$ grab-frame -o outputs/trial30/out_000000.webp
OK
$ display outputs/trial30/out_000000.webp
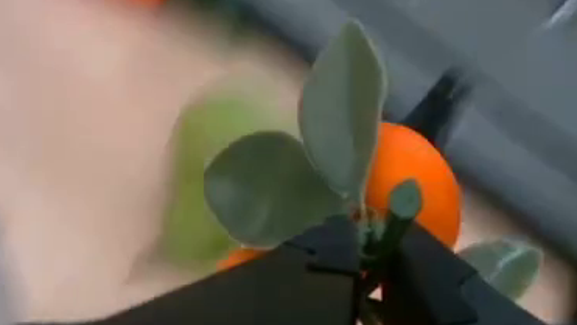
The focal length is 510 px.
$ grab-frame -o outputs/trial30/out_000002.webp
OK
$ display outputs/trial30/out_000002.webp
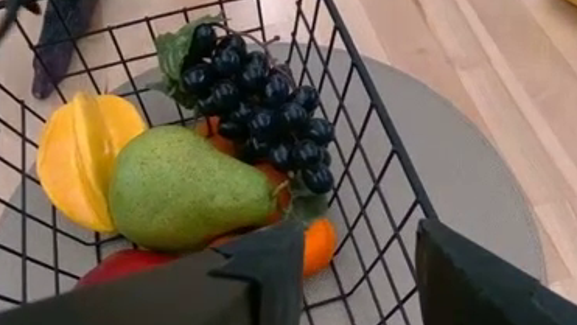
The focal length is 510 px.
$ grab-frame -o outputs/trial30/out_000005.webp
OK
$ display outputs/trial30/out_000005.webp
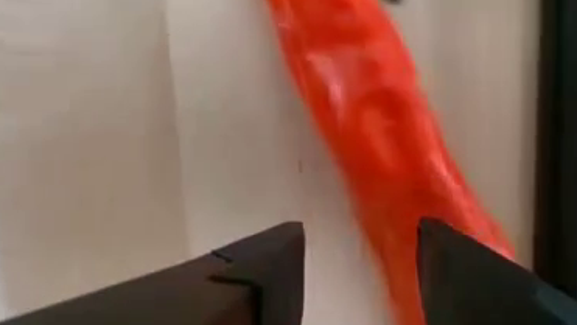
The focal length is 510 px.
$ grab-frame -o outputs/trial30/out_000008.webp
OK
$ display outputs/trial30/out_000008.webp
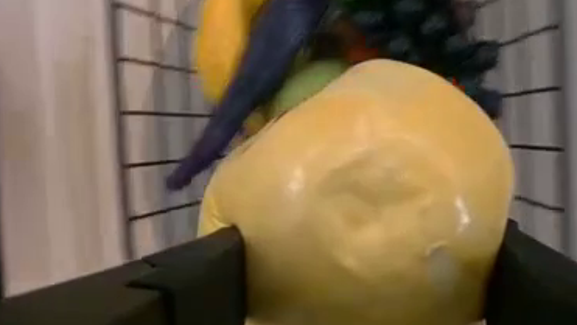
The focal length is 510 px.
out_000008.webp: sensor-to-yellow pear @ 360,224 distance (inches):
4
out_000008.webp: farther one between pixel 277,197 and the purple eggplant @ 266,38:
purple eggplant @ 266,38
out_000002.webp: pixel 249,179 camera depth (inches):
12
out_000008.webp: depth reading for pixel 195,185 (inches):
15
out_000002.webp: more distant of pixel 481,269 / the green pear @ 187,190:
green pear @ 187,190
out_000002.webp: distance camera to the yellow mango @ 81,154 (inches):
12
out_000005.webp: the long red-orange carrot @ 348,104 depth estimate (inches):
4
